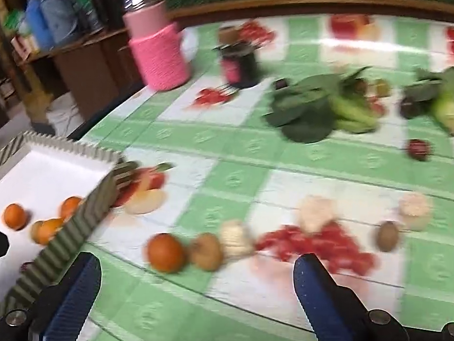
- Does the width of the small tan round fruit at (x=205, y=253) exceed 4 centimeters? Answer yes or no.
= No.
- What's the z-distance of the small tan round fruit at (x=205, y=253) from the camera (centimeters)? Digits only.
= 20.8
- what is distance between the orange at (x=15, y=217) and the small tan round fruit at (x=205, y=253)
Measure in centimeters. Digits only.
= 22.6
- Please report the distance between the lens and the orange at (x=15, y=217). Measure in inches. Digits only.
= 11.5
